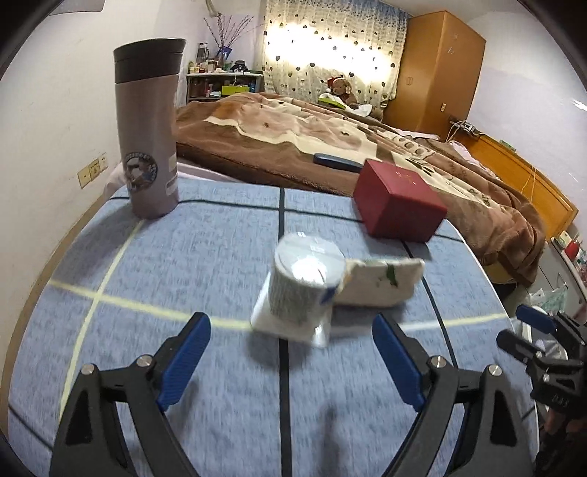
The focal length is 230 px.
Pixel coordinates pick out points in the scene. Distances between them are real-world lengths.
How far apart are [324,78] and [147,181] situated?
2460mm

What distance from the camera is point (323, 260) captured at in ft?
0.450

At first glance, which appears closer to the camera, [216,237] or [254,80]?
[216,237]

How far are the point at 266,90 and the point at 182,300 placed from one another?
92.17 inches

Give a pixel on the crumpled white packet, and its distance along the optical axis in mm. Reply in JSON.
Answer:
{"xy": [381, 282], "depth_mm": 168}

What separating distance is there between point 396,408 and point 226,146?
54.1 centimetres

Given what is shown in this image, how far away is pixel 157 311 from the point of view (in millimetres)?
150

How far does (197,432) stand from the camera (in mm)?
96

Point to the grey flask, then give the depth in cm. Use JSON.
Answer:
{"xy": [148, 128], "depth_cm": 15.6}

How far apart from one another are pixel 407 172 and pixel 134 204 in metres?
0.360

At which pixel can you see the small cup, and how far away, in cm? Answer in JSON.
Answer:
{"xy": [306, 282], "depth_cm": 12.4}

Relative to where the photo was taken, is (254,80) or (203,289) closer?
(203,289)

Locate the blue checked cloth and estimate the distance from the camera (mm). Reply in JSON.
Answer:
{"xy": [183, 257], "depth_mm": 193}

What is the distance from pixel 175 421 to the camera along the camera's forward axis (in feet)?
0.319

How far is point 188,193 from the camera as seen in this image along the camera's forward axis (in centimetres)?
26.6

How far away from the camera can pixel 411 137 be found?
141.7cm

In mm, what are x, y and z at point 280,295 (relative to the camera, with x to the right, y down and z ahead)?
(-7, 27, 140)

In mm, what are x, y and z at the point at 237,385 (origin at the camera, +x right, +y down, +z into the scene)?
(-34, 86, 126)

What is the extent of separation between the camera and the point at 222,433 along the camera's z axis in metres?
0.100

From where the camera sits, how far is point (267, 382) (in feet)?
0.432
